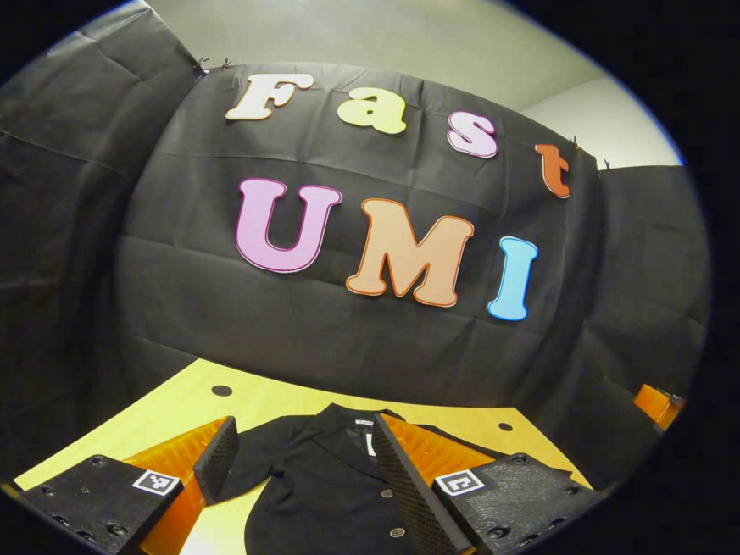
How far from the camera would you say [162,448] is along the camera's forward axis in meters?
0.065

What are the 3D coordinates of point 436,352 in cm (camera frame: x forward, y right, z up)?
(78.2, 21.5, -25.6)

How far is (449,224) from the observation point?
2.485 feet

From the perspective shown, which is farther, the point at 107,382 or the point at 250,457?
the point at 107,382

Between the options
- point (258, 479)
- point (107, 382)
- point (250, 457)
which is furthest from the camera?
point (107, 382)

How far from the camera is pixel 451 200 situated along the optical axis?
2.483 ft

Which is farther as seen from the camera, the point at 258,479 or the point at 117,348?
the point at 117,348

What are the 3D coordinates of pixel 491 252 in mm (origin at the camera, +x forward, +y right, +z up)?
(791, 389, 93)

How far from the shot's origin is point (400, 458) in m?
0.092

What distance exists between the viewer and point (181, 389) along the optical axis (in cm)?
43.6

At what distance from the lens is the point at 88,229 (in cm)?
43.1

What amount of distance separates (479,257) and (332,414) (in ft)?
2.115

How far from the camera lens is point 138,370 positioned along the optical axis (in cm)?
60.0

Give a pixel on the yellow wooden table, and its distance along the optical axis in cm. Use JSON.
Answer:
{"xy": [173, 412], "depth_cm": 35.1}

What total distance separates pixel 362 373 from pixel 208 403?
1.463 ft

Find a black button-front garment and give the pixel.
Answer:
[317,508]

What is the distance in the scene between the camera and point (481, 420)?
0.675 meters

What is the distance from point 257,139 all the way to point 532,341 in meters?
1.219

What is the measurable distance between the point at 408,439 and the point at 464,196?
0.800m
